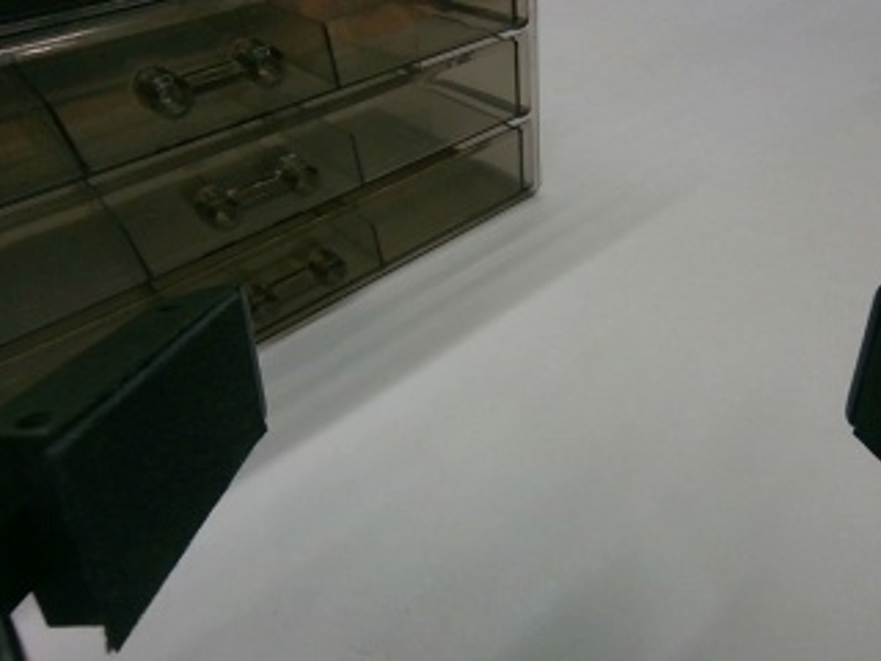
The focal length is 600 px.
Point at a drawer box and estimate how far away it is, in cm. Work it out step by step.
Location: (202, 196)
Opposite edges: (124, 227), (351, 142)
Span in pixels = sqrt((351 - 124)^2 + (227 - 142)^2) = 242 px
Real span ≈ 6.9 cm
Depth = focal length * real span / span in pixels = 600 * 6.9 / 242 = 17.1 cm
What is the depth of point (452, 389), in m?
0.19
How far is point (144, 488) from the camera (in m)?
0.06
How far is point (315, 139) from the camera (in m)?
0.18
